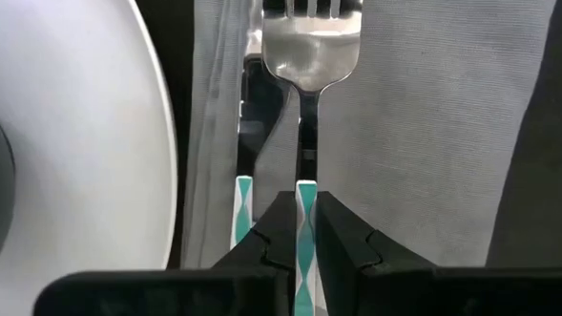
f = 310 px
### Roughly how far is the grey napkin seen at (426, 128) from the fork seen at (310, 51) in the actual scene?
0.052 m

### Would the grey napkin seen at (426, 128) be more than 0.05 m from the camera in this shot?
Yes

### Please tell me the depth of pixel (255, 29) as seen from the camera.
0.119 m

### For this image, is the fork seen at (310, 51) less than 0.23 m away from the camera?
Yes

### Depth of pixel (328, 298) from the viewer?
0.083 m

